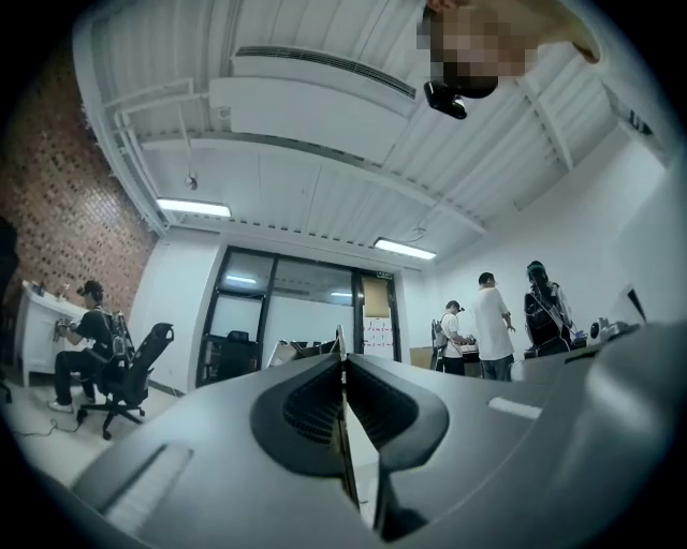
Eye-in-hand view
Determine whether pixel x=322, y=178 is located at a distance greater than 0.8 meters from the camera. Yes.
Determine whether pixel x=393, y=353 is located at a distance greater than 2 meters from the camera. Yes.
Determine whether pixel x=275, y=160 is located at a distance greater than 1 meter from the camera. Yes.
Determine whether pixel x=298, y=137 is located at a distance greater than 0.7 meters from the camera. Yes.
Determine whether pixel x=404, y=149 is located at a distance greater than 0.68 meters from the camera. Yes.
